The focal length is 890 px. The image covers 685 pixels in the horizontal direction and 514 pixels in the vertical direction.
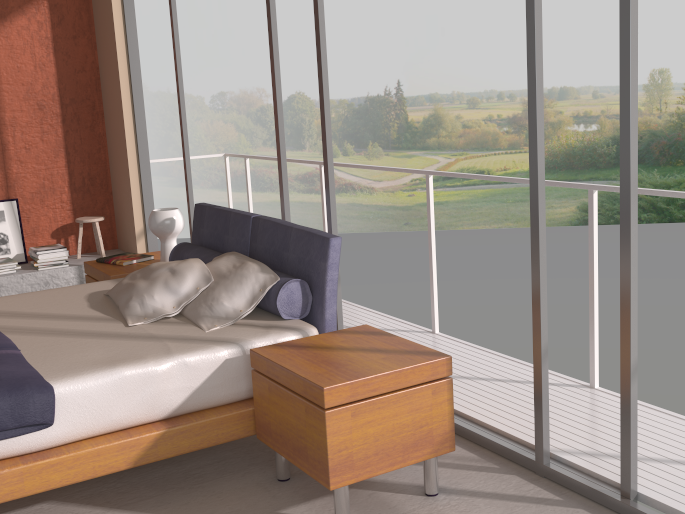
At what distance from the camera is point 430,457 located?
11.1 ft

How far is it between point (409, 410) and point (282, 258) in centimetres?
131

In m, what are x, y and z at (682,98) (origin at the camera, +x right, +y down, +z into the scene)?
(8.80, -4.10, 22.56)

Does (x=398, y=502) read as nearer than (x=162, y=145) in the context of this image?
Yes

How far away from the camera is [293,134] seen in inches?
962

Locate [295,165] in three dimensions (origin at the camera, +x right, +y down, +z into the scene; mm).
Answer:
(-1293, -2531, 24602)

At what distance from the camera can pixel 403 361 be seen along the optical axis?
11.0 feet

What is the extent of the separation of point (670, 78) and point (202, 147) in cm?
1270

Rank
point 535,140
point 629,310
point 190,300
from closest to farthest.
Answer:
point 629,310 → point 535,140 → point 190,300

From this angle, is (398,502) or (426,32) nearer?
(398,502)

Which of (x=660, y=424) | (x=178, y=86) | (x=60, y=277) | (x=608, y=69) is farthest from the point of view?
(x=608, y=69)

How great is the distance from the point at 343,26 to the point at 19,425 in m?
21.5

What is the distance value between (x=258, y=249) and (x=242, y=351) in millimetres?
963

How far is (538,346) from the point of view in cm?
347

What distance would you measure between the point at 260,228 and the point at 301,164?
66.0 ft

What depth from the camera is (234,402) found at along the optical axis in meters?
3.78

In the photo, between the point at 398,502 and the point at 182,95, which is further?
the point at 182,95

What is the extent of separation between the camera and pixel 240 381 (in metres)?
3.74

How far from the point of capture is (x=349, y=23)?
23615 mm

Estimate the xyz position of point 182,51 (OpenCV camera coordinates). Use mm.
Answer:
(-4378, -5636, 24513)

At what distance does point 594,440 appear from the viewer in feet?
12.2

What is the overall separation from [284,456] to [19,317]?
172cm

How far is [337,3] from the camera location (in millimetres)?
23571
